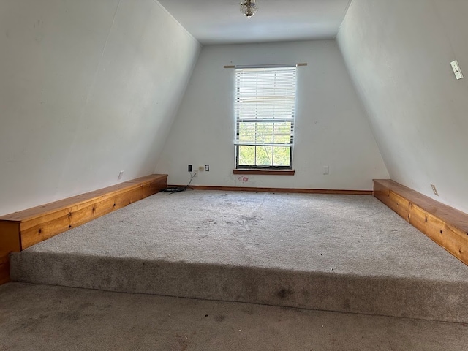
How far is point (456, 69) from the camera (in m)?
1.767
